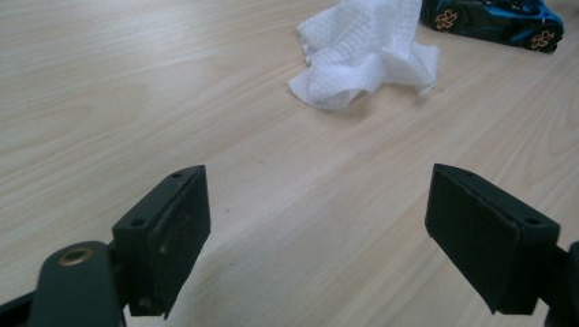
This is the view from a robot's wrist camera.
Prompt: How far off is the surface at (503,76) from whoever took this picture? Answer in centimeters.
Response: 23.6 centimeters, roughly.

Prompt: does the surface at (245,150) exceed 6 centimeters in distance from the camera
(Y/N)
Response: Y

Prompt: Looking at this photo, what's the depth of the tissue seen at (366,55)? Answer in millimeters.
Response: Maybe 173 millimeters.

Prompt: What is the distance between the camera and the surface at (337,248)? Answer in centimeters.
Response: Close to 13.2 centimeters.

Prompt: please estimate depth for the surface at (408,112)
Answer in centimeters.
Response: The depth is 19.2 centimeters.

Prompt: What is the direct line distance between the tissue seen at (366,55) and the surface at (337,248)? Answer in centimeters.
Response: Approximately 11.2 centimeters.

